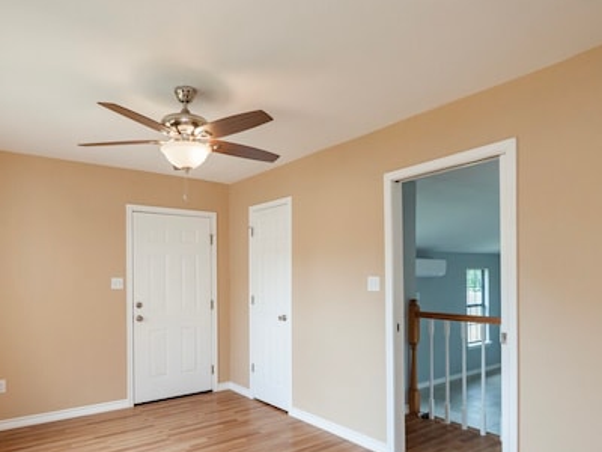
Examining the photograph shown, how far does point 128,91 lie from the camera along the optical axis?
2.56m

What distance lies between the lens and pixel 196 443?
3.08m

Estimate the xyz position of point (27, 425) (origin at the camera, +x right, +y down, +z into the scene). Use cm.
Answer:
(-248, 181, 338)

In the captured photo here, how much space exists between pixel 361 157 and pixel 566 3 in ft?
5.47

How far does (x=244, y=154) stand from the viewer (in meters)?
2.61

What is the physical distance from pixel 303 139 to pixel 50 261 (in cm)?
260

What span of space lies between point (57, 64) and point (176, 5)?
866mm

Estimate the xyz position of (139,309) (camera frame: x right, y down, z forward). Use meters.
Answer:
(-1.71, 0.89, 4.15)

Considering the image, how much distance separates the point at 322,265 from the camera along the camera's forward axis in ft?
12.1

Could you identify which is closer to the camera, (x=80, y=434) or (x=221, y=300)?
(x=80, y=434)

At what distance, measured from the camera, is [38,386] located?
3.49m

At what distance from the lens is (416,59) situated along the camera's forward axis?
92.3 inches

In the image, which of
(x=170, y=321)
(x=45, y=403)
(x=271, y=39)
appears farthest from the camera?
(x=170, y=321)

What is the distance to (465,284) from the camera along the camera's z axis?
24.2 feet

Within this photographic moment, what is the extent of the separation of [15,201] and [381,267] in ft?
10.7

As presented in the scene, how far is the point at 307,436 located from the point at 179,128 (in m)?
2.62

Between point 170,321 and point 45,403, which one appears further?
point 170,321

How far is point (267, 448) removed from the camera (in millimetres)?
3039

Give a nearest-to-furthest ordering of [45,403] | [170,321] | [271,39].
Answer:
[271,39] < [45,403] < [170,321]

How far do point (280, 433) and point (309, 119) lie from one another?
2572 millimetres

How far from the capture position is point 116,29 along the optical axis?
1972mm

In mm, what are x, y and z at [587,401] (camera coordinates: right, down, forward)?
(1468, 912, 2105)

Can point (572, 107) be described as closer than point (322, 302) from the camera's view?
Yes
